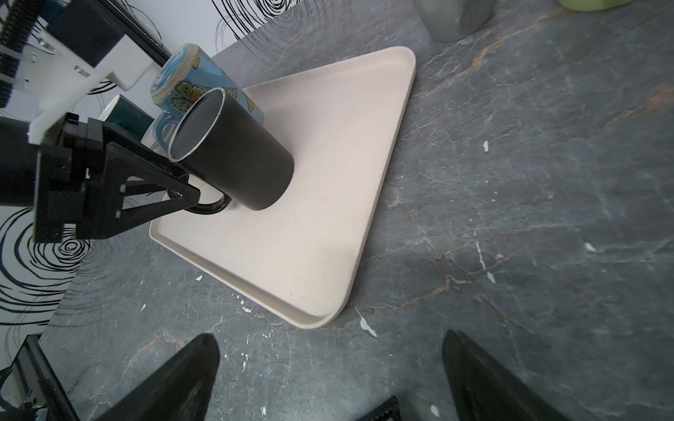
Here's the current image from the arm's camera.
<question>Which is the closer one to the gripper tips, the tray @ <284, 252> or the blue butterfly mug @ <190, 75>? Use a full sentence.</question>
<answer>Between the blue butterfly mug @ <190, 75> and the tray, the end-of-arm tool is nearest to the tray.</answer>
<question>Give the sideways, vertical and forward/back distances from the fingertips to the black mug @ <223, 146>. (Unit: inches) Roughly is fine. Use a full sentence.</question>
<answer>My fingers reach the black mug @ <223, 146> once I move 4 inches to the left, 2 inches up and 6 inches forward.</answer>
